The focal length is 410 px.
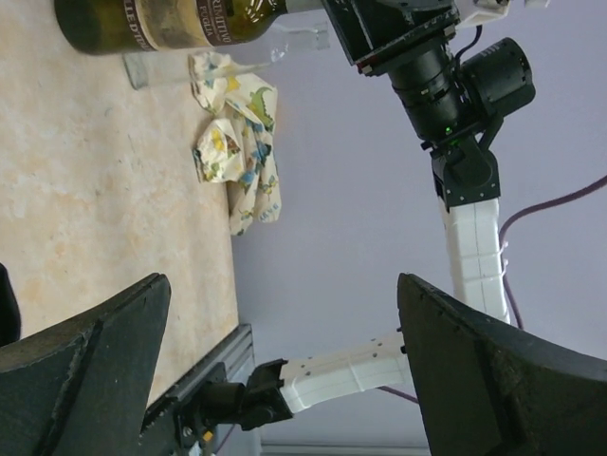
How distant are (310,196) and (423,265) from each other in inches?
11.46

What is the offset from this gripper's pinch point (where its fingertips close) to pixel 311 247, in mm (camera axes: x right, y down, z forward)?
(25, 25, 791)

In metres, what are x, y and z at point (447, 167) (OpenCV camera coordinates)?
(0.156, -0.066, 0.454)

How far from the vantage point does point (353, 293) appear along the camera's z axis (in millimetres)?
931

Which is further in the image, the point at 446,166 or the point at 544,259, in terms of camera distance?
the point at 544,259

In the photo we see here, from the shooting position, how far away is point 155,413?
1.693ft

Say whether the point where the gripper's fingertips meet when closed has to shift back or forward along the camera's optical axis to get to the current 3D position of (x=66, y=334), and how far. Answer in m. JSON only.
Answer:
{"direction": "back", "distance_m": 0.062}

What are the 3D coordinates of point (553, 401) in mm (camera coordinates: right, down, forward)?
(39, 27, 65)

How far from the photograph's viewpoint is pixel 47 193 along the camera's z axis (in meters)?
0.361

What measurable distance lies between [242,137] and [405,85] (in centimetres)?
49.7

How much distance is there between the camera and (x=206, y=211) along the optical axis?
29.34 inches

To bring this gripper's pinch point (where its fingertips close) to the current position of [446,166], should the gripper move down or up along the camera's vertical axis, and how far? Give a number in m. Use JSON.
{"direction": "up", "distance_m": 0.086}

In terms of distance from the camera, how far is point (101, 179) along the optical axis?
1.443ft

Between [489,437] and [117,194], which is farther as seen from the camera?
[117,194]

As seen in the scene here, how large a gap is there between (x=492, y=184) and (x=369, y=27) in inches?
8.41

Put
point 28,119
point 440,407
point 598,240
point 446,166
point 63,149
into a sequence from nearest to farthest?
point 440,407, point 28,119, point 63,149, point 446,166, point 598,240

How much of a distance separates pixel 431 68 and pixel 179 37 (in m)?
0.249

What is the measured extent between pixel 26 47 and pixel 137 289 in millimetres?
346

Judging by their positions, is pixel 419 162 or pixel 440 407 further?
pixel 419 162

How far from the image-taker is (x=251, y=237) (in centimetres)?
95.7

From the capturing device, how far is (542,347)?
0.279 ft

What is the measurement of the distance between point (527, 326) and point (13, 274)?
0.913 meters

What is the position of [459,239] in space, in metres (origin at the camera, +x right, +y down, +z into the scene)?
(0.182, 0.014, 0.489)

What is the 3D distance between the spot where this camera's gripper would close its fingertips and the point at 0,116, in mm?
308

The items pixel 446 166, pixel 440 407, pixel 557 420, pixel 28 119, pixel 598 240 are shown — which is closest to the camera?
pixel 557 420

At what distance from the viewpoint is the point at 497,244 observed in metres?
0.490

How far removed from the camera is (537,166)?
2.829 feet
